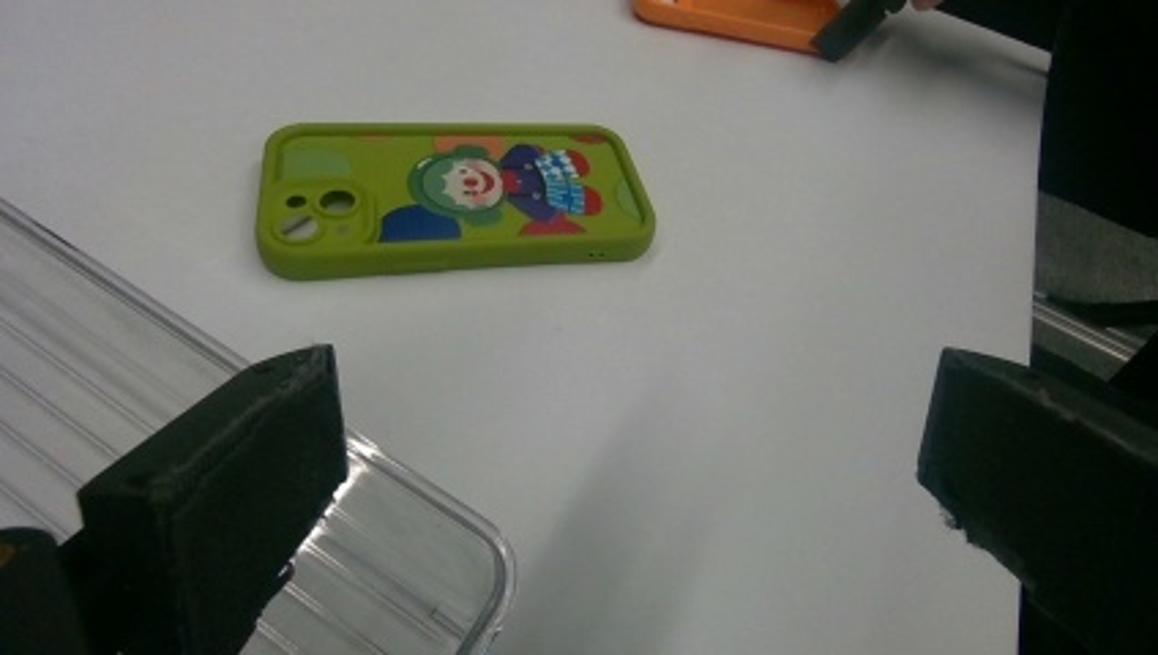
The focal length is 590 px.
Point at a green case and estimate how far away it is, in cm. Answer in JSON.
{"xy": [391, 197], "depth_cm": 22.6}
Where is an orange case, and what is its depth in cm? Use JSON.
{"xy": [774, 28], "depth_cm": 37.7}
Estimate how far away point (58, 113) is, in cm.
23.9
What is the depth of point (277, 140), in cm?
23.2
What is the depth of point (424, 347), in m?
0.20
